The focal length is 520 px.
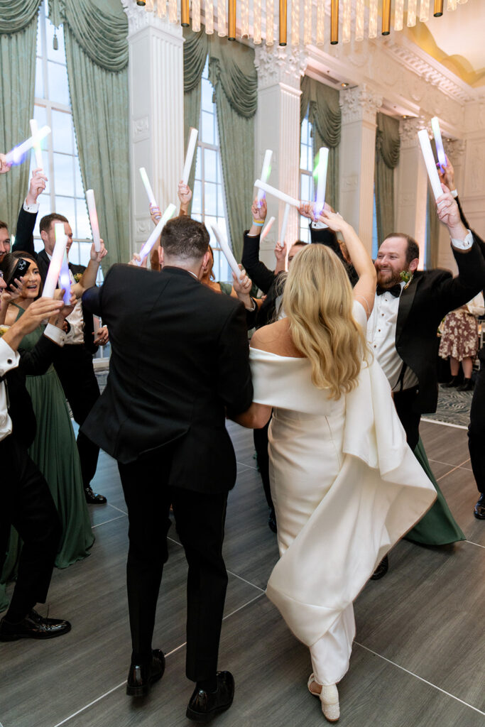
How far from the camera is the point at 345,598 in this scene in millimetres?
1632

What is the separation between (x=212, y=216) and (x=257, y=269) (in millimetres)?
5878

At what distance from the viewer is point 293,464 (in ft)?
5.51

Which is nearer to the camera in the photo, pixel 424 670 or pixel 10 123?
pixel 424 670

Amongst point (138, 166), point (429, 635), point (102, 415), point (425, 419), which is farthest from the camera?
point (138, 166)

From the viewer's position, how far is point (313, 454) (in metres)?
1.66

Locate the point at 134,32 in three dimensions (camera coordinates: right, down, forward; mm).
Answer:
(-1367, -4196, 6590)

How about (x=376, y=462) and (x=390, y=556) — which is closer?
(x=376, y=462)

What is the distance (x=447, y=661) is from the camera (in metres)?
1.88

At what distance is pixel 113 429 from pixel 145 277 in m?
0.45

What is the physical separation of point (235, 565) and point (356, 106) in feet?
32.5

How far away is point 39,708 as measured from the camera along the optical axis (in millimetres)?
1651

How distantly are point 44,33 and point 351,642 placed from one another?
7.31 m

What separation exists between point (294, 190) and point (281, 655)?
801cm

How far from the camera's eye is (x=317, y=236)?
7.75 ft

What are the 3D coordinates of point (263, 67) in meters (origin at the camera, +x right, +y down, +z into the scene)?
(0.34, -4.75, 8.34)

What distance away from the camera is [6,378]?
184 cm

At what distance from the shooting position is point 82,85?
6.32 m

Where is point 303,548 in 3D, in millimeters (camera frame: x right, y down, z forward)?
(194, 587, 1649)

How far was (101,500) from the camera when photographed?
124 inches

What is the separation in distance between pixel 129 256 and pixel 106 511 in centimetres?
470

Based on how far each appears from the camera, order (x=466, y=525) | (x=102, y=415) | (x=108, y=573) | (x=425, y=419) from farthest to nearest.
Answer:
1. (x=425, y=419)
2. (x=466, y=525)
3. (x=108, y=573)
4. (x=102, y=415)

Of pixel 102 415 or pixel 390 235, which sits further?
pixel 390 235
